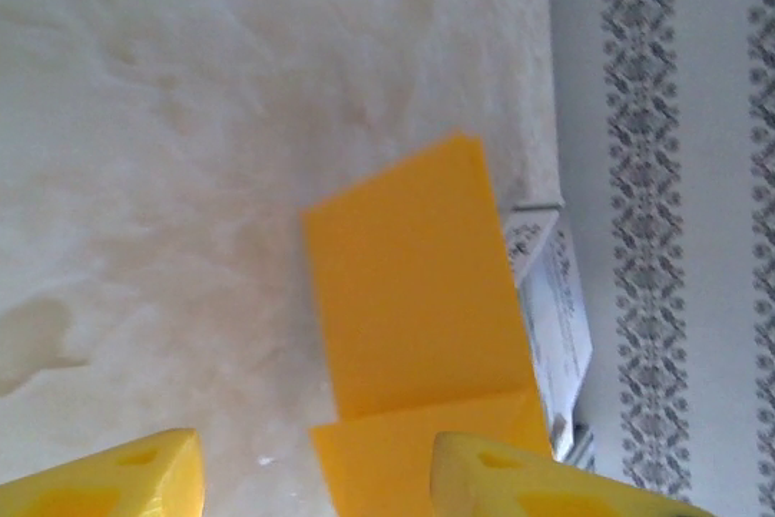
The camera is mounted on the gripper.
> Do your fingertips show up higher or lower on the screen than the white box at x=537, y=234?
lower
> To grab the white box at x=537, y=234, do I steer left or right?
right
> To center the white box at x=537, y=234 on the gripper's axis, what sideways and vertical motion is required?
right by 18.1 cm; down by 11.7 cm
